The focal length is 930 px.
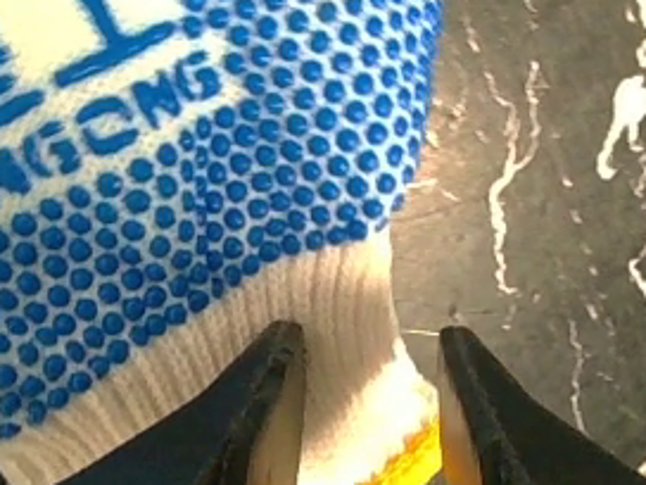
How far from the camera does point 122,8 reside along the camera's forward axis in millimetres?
124

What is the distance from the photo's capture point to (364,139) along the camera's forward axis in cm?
13.9

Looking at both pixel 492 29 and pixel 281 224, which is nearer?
pixel 281 224

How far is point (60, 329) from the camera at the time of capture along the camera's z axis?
0.13m

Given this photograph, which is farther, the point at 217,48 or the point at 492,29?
the point at 492,29

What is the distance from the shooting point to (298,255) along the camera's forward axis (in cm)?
13.8

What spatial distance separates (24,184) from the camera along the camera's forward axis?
0.12 meters

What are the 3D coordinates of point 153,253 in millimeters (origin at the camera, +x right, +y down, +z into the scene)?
(-23, 1, 130)

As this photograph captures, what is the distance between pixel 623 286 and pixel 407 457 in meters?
0.07

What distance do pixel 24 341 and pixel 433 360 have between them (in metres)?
0.08

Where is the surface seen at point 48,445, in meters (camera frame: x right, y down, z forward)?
(-0.037, 0.027, 0.127)

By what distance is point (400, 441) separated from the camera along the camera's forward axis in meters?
0.15

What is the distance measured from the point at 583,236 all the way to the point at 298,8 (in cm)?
7.9

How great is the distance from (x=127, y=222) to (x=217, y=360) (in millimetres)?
24

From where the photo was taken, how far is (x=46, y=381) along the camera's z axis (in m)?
0.13

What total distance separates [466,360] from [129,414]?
47 millimetres

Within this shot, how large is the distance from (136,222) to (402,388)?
0.05m

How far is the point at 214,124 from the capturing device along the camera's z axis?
13.1 cm

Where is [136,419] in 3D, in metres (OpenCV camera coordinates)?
(-0.026, 0.025, 0.132)

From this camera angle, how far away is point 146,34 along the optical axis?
4.93 inches
